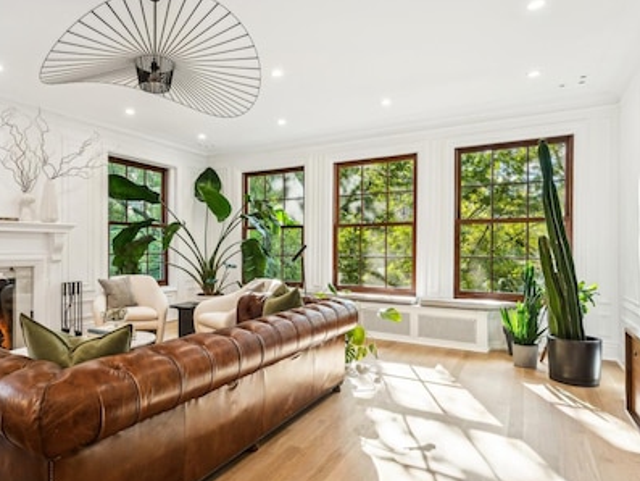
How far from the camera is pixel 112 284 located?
4808 millimetres

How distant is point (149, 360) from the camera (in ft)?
5.42

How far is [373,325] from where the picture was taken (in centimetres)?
596

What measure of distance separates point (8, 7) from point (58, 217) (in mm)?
2565

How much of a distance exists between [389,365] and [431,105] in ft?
9.28

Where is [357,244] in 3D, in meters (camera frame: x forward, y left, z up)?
(6.37, -0.47, -0.07)

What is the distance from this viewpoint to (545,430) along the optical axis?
3.09 meters

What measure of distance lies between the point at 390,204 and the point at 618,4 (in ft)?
10.4

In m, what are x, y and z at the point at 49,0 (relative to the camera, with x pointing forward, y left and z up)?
(2.82, 1.78, 1.57)

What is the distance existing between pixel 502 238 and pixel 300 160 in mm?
2852

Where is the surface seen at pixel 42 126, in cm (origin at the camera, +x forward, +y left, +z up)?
(474, 311, 127)

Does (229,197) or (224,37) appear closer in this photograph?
(224,37)

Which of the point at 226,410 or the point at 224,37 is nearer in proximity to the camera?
the point at 226,410

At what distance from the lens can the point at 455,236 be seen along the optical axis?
574 cm

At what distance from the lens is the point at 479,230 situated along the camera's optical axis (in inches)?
223

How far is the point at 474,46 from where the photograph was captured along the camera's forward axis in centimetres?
386

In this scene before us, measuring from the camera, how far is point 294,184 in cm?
682

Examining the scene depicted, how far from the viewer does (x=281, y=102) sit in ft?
16.4

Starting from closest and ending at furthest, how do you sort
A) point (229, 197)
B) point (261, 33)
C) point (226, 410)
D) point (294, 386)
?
point (226, 410) → point (294, 386) → point (261, 33) → point (229, 197)

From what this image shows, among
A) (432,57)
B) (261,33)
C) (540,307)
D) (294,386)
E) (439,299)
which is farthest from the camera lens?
(439,299)

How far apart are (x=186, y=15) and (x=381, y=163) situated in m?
3.63

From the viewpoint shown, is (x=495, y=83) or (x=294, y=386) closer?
(x=294, y=386)

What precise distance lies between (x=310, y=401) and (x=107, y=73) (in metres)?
2.67
